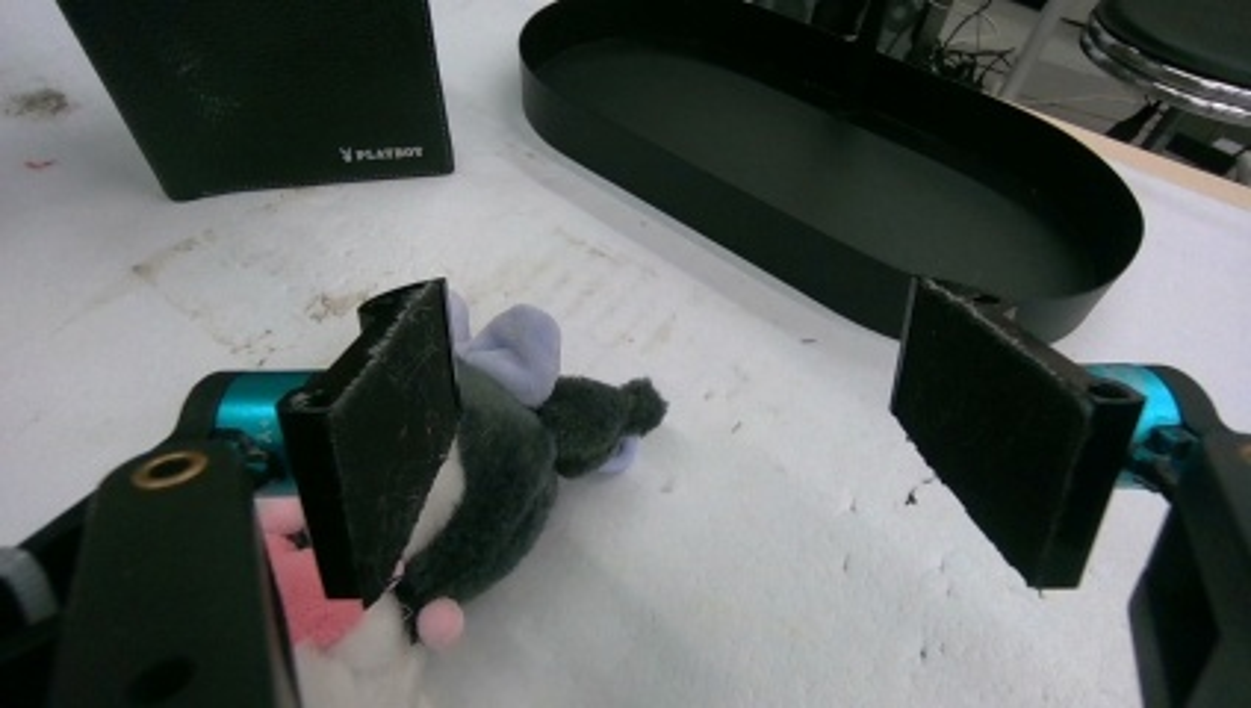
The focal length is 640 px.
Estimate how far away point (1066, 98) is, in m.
1.767
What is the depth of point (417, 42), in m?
0.243
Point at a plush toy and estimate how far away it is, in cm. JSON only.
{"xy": [553, 426], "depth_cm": 16.0}
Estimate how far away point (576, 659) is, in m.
0.160
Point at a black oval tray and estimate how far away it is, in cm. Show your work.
Pixel: (848, 169)
Edge pixels: (519, 48), (1108, 284)
Size in pixels = √((1108 - 519)² + (284 - 48)²) = 635 px
Real size ≈ 28.7 cm
Distance from the camera = focal length × real size / size in pixels = 640 × 28.7 / 635 = 28.9 cm
